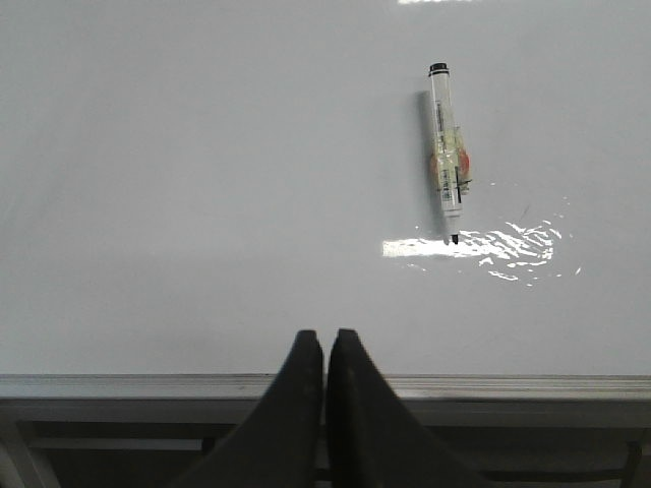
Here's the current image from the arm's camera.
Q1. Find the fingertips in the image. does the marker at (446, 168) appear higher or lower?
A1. higher

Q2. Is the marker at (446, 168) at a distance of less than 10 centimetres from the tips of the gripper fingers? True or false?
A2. false

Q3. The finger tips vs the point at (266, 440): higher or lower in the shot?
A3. higher

